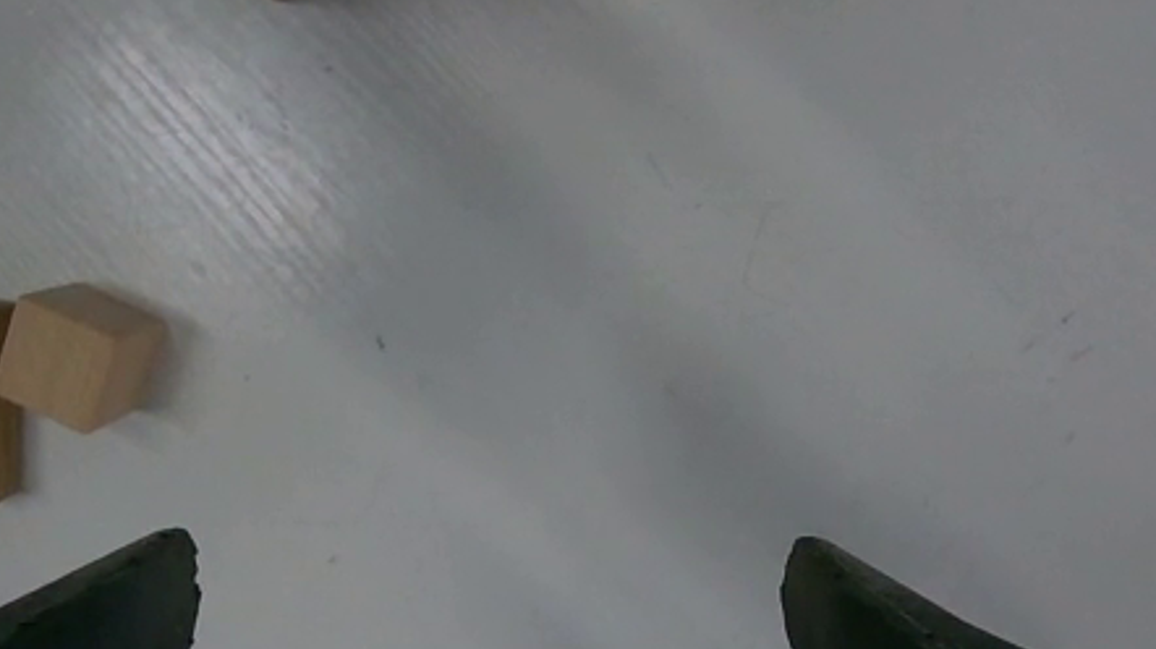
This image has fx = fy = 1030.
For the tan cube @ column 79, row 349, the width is 3.9 centimetres.
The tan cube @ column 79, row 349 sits 27.3 centimetres from the camera.
